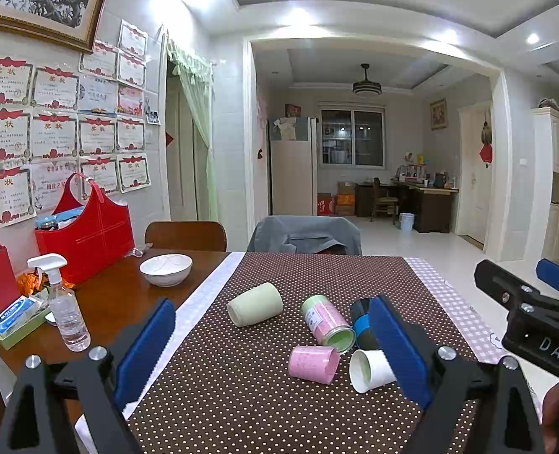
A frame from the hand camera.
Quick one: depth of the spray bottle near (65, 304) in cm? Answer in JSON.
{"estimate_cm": 37.3}
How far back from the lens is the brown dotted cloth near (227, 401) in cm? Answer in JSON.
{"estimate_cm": 32.8}
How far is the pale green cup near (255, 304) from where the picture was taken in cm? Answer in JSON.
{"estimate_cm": 52.6}
